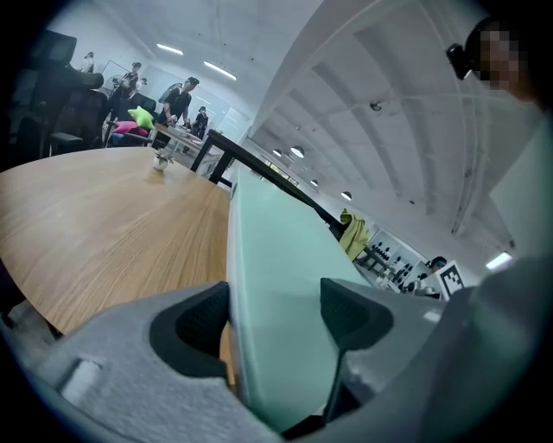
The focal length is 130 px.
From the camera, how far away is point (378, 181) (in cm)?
457.1

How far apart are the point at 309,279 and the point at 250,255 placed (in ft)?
0.181

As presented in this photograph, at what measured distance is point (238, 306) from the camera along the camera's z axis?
0.065 meters

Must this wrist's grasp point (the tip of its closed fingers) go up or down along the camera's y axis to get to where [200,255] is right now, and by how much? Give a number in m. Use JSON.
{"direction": "down", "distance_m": 0.028}

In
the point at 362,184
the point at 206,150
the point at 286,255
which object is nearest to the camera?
the point at 286,255

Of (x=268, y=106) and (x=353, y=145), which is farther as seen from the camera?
(x=353, y=145)

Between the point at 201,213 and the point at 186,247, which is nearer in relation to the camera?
the point at 186,247

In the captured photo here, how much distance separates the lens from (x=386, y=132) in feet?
8.096

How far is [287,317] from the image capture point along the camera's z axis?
2.78 inches

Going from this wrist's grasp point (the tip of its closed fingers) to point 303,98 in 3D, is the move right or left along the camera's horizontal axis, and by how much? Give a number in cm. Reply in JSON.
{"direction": "right", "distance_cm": 81.9}

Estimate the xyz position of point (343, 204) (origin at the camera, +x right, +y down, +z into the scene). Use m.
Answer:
(3.767, -0.757, 6.814)

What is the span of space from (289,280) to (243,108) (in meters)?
5.724

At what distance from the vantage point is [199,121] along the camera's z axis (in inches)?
135.71

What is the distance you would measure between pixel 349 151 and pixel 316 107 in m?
2.066

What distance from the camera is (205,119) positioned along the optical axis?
137.27 inches

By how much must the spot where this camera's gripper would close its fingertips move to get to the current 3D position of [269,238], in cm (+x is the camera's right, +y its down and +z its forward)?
(-1.4, -3.6, 0.1)

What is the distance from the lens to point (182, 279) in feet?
0.600

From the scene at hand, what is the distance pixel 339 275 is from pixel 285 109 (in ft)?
18.464

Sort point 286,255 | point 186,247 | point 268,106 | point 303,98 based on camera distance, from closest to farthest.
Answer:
point 286,255, point 186,247, point 268,106, point 303,98

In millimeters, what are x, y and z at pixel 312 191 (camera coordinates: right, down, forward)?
(2094, -1540, 7334)

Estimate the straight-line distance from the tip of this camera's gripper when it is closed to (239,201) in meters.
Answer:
0.084

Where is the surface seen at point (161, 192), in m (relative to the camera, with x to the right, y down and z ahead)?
(-0.353, -0.078, 0.319)

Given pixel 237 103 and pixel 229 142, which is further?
pixel 237 103

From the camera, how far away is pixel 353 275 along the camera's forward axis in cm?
14.3

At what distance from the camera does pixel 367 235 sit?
3.551 ft

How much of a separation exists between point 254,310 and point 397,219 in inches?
280.39

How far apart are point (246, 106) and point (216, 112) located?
1.127 m
